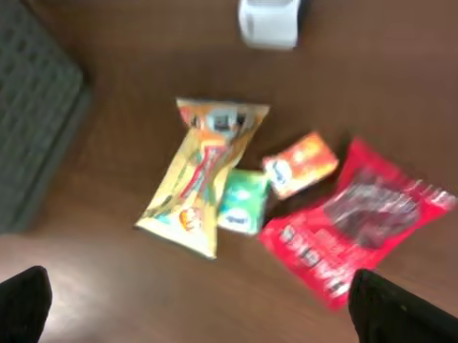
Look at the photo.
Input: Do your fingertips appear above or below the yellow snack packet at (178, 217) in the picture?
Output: Below.
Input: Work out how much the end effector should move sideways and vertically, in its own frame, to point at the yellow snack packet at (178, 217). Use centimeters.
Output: Left 2.6 centimeters, down 14.2 centimeters.
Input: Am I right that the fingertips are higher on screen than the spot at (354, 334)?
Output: Yes.
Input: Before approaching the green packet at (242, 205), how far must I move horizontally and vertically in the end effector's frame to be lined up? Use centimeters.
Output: Right 5.2 centimeters, down 12.4 centimeters.
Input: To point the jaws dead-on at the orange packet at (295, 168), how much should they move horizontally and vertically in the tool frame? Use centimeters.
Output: Right 11.3 centimeters, down 7.9 centimeters.
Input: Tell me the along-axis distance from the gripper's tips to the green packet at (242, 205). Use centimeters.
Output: 25.5 centimeters.
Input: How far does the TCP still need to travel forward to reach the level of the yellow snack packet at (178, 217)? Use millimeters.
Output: 254 millimeters.
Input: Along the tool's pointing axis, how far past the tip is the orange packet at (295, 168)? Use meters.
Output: 0.263 meters.
